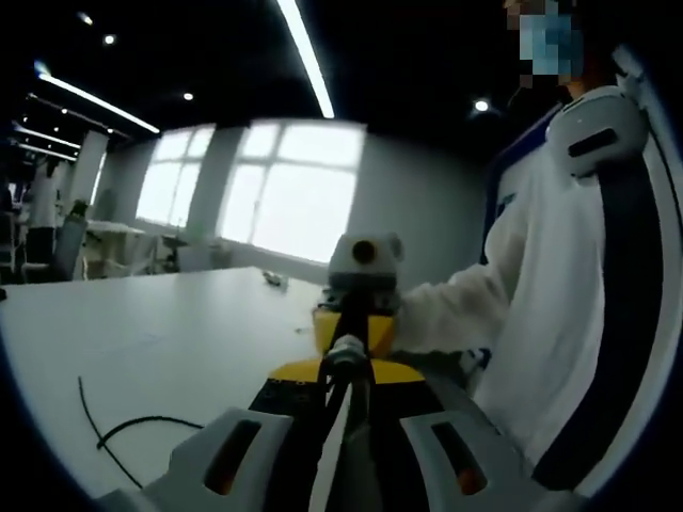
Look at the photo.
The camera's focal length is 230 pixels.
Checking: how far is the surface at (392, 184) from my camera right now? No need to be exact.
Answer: 8 feet
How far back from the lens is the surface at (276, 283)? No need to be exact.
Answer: 5 feet
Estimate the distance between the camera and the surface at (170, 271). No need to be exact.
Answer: 8 feet
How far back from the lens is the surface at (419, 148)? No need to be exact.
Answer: 7 feet
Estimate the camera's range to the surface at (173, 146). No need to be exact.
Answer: 9 feet
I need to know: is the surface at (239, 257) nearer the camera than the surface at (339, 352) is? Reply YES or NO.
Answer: NO
